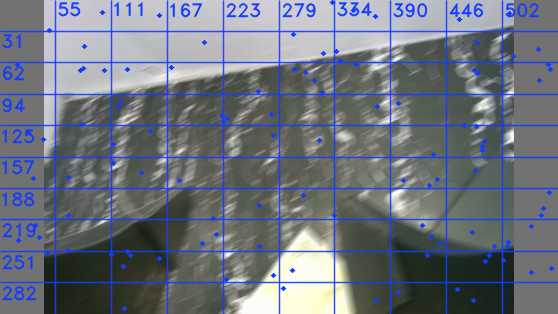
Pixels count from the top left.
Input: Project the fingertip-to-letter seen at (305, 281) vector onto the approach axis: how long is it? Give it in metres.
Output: 0.051
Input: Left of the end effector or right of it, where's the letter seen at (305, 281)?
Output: right
